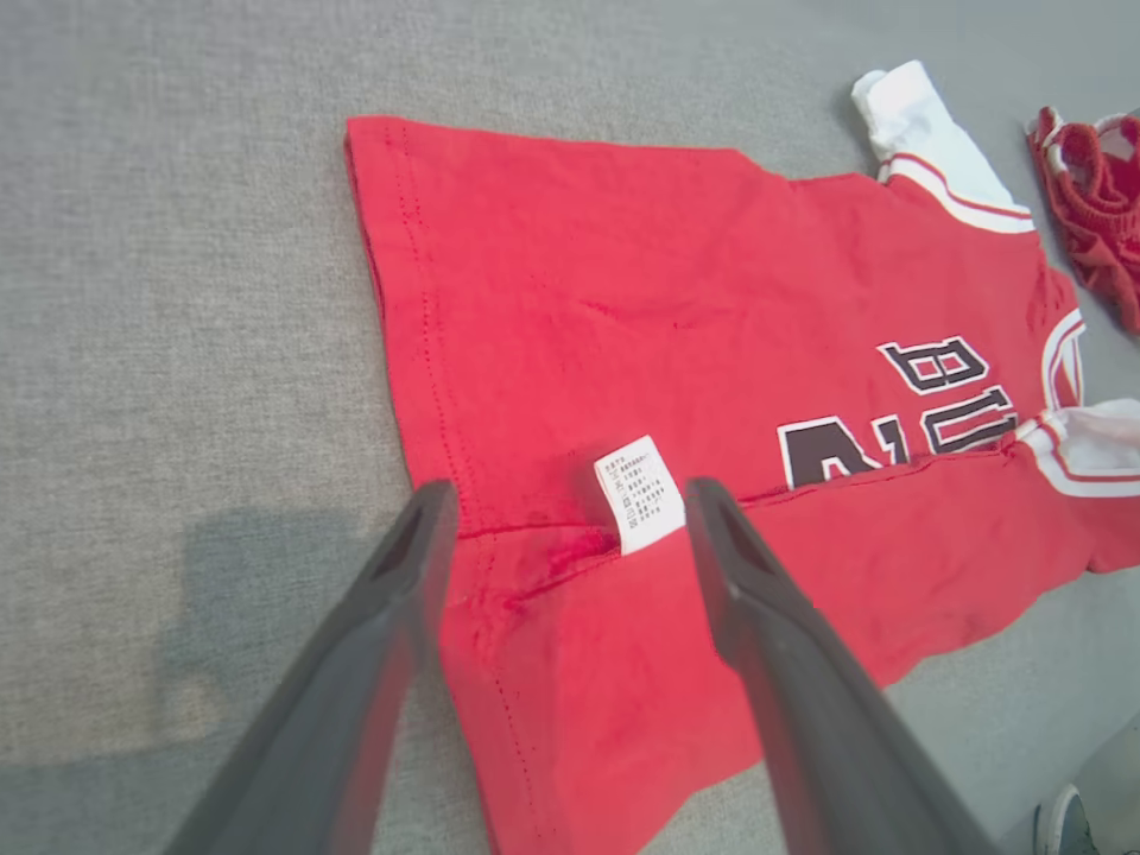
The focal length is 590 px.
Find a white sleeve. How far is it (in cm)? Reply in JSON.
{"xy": [925, 150], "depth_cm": 30.0}
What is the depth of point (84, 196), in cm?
14.8
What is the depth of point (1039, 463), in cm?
29.3
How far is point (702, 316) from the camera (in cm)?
22.4
